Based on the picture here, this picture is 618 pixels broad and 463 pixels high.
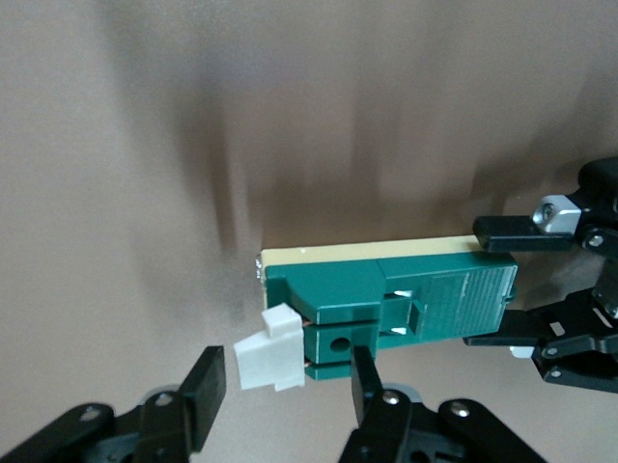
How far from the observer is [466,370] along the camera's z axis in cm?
23.7

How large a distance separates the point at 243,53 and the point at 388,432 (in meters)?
0.13

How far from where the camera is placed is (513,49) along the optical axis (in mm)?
147

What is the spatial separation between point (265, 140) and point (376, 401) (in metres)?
0.10

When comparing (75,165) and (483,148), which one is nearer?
(75,165)

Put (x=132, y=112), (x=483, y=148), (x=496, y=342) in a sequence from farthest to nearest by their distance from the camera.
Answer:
1. (x=496, y=342)
2. (x=483, y=148)
3. (x=132, y=112)

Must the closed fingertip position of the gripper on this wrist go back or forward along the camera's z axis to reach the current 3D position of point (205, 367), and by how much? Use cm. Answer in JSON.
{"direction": "back", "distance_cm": 2.6}

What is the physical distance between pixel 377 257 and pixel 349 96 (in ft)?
0.23

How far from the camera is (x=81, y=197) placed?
15.0cm

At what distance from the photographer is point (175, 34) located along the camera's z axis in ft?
0.42

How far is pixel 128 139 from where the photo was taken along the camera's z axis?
143 mm

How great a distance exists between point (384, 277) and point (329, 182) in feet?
0.15

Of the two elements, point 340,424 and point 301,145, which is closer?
point 301,145

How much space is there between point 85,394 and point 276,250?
135mm

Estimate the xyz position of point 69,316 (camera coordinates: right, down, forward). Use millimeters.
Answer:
(-115, 40, 175)

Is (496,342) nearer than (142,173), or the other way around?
(142,173)

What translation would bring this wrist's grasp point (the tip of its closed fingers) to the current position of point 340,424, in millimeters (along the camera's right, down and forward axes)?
(30, 66, 79)

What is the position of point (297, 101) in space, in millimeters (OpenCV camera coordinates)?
(-5, -51, 145)

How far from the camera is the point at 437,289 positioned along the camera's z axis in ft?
0.54

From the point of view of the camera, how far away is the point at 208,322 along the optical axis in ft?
0.62

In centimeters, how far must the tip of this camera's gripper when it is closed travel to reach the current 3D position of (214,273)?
5.5

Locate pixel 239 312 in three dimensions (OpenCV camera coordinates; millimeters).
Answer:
(-36, 40, 188)

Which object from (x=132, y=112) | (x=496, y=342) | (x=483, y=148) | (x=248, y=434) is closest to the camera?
(x=132, y=112)

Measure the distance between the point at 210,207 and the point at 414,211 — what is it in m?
0.09

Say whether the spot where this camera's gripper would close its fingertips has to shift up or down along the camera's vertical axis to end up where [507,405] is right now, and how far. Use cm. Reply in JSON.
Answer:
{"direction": "down", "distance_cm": 6.2}

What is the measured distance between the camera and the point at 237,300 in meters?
0.18

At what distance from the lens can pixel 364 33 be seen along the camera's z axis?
5.41 inches
